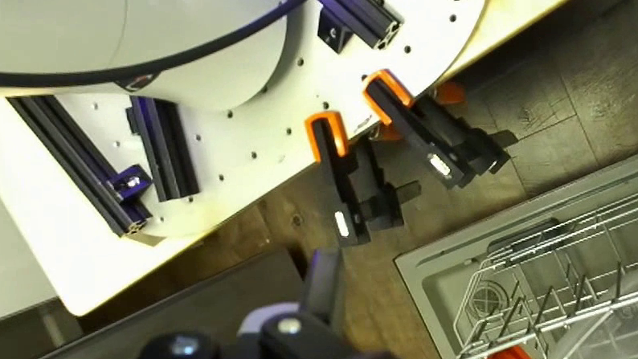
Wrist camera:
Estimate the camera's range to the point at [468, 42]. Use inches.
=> 16.6 in from the camera.
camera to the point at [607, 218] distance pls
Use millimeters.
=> Its depth is about 929 mm.
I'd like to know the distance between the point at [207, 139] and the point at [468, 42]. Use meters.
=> About 0.240 m, straight-line.
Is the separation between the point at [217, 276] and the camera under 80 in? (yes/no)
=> yes
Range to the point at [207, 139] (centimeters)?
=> Around 53.1 cm.
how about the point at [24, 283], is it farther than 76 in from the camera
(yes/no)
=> no
